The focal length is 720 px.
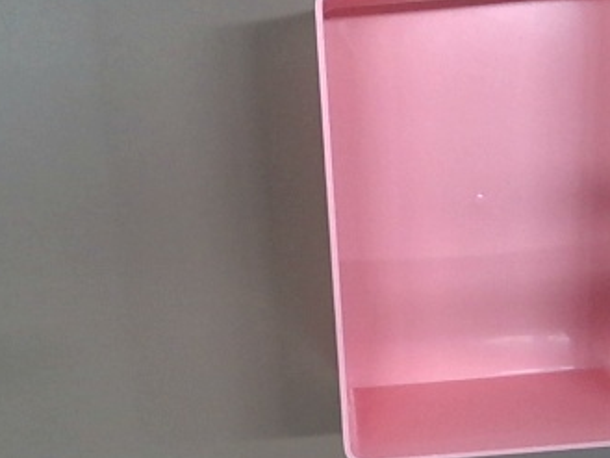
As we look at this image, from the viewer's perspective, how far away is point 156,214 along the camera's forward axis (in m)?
0.552

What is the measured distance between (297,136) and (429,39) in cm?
11.8

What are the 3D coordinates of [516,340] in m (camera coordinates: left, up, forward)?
(-0.171, -0.091, 0.592)

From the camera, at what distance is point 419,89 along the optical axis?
1.773 ft

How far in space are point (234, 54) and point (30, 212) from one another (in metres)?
0.199

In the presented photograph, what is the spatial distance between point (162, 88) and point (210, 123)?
4.4 centimetres

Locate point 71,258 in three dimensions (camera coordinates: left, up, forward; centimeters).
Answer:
(18.5, -2.3, 55.7)

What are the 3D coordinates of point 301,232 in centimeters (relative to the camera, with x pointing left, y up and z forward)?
(0.3, -0.3, 56.2)

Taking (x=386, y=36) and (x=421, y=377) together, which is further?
(x=421, y=377)

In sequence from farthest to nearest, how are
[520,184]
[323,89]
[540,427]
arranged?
[520,184] → [540,427] → [323,89]

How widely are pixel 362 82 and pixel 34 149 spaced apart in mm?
252

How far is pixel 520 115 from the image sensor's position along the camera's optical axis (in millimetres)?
549

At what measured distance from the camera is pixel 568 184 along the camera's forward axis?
1.850 feet

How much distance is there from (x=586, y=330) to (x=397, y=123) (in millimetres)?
232

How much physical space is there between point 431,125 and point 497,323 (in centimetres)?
17.1

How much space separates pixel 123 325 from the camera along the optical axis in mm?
572

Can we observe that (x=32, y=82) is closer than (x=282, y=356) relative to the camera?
Yes

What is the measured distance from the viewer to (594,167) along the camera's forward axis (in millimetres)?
562

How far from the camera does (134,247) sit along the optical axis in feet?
1.830

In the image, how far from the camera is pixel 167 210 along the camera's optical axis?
21.73 inches

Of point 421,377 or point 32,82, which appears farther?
point 421,377

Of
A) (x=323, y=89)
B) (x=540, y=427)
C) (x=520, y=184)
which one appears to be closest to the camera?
(x=323, y=89)

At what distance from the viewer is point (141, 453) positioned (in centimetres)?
59.9
